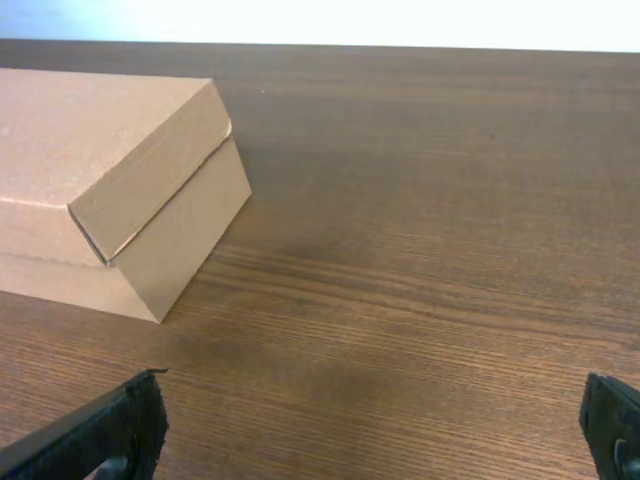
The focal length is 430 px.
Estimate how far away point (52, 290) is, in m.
0.279
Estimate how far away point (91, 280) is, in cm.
25.3
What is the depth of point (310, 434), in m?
0.220
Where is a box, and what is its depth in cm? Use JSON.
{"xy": [104, 191], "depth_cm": 21.9}
